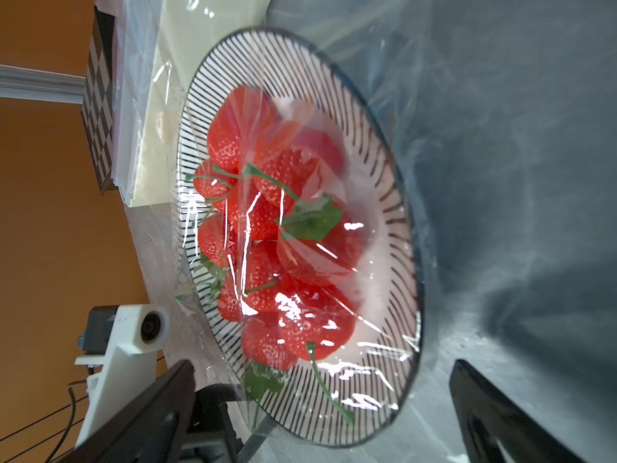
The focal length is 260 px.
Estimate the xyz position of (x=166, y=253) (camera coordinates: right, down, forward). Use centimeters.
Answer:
(-22.9, 3.2, 43.1)

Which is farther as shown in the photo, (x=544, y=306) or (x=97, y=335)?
(x=97, y=335)

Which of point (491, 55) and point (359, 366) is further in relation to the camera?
point (359, 366)

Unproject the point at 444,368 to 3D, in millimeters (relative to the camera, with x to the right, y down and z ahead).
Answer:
(65, 60, 121)

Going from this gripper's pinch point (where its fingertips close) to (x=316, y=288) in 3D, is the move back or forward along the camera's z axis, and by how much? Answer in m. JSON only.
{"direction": "forward", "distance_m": 0.019}

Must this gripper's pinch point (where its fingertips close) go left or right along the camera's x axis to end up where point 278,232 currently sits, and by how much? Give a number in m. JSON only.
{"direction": "left", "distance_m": 0.020}

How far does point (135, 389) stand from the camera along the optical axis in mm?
199

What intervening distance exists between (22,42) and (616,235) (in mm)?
849

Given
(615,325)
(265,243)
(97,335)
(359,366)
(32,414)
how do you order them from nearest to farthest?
(615,325), (359,366), (265,243), (97,335), (32,414)

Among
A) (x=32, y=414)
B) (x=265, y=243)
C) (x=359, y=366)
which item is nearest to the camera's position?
(x=359, y=366)

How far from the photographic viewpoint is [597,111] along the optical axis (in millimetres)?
71

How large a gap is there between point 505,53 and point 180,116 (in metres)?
0.20

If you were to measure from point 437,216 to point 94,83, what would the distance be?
513 millimetres

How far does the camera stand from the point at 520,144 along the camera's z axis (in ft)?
0.28

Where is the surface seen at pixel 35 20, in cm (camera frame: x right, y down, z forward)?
(-49.2, -35.6, 48.5)

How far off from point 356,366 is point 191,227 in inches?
6.18

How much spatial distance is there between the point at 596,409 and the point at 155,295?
0.63m

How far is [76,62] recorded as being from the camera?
1.922 ft

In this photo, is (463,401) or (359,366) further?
(359,366)

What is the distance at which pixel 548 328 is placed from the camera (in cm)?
8.9

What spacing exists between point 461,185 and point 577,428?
9.0 cm

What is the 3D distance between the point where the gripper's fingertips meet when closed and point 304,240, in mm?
49

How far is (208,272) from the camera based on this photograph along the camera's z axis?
203 mm

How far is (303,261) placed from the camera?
115mm

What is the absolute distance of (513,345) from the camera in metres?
0.10

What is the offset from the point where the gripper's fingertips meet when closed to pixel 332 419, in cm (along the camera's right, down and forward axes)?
(0.7, 4.0, 3.7)

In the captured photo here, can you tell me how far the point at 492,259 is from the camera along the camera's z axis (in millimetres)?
98
